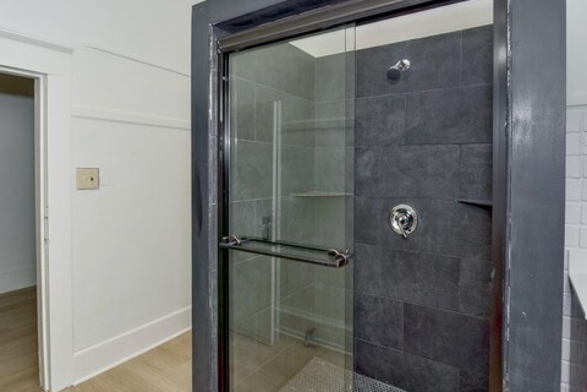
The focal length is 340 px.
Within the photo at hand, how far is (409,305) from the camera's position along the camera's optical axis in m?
1.92

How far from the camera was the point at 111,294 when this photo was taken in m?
2.34

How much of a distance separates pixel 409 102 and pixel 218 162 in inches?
43.9

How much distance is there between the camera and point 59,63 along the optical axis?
6.59ft

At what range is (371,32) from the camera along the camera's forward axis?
6.61ft

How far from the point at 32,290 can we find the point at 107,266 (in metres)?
2.03

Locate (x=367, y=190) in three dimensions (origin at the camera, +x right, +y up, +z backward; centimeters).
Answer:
(46, 4, -203)

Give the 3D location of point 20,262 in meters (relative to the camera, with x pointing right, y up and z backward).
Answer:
(-2.80, -0.68, -3.68)

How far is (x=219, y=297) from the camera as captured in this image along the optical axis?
4.94 ft

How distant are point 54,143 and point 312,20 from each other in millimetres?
1680

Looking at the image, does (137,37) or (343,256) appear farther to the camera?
(137,37)

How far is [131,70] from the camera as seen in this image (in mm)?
2365

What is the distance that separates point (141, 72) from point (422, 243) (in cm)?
220

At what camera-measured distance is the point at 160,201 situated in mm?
2625

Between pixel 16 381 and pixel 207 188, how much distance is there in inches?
71.8

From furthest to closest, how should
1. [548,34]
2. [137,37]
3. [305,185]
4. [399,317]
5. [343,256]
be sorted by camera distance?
[137,37] → [399,317] → [305,185] → [343,256] → [548,34]

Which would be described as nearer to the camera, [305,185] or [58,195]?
[305,185]

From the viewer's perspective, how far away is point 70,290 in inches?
83.6

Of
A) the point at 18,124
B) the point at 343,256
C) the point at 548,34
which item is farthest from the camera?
the point at 18,124

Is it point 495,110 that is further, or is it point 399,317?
point 399,317

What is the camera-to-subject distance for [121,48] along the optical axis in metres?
2.30

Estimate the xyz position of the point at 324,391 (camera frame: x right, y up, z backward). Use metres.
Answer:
(0.16, -0.96, -1.67)

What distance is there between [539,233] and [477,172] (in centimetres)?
94
